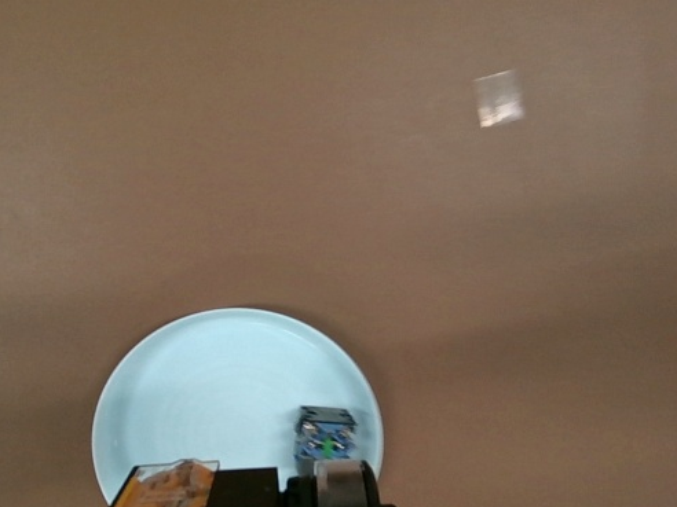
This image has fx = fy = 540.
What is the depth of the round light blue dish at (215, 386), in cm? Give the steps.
True size ≈ 17.3 cm
Opposite edges: (97, 411), (369, 385)
Size in pixels = √((369 − 97)² + (411 − 385)²) = 273 px
Distance from the camera = focal length × true size ÷ size in pixels = 540 × 17.3 ÷ 273 = 34.2 cm
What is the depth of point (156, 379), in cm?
34.6
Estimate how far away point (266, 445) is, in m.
0.359
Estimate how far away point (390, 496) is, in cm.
37.5
